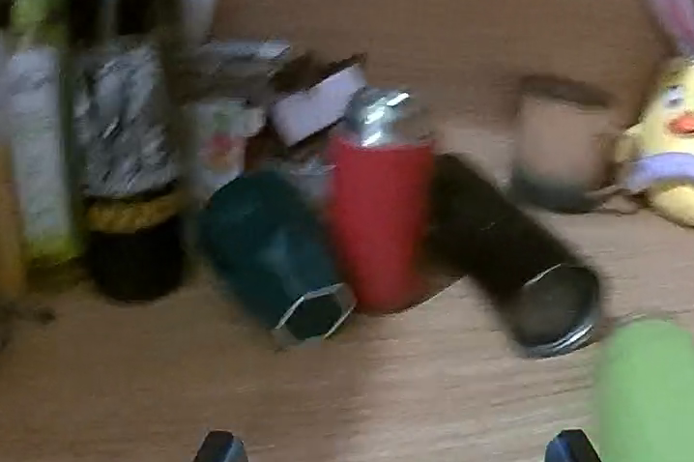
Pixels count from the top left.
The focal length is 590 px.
<question>Which of the teal cup seen at 273,257 or the green cup seen at 673,430 would a ball rolled straight from the camera at constant speed take longer to hit, if aimed at each in turn?</question>
<answer>The teal cup</answer>
<question>Suppose a toy car drives from the wine bottle seen at 129,74 straight to the photo's left side. Does it have to cross the middle of the photo?</question>
<answer>No</answer>
<question>Dragging a cursor across the photo from the right edge to the left edge, which would it pass first, the green cup seen at 673,430 or the teal cup seen at 273,257?</question>
<answer>The green cup</answer>
<question>With the camera turned upside down around its lens axis, which side of the green cup seen at 673,430 would the teal cup seen at 273,257 be on, left or right?</question>
<answer>Right</answer>
<question>First claim: the green cup seen at 673,430 is closer to the camera than the black cup seen at 515,268. Second claim: the black cup seen at 515,268 is closer to the camera than the green cup seen at 673,430. Which should be accepted, the first claim or the second claim?</question>
<answer>The first claim</answer>
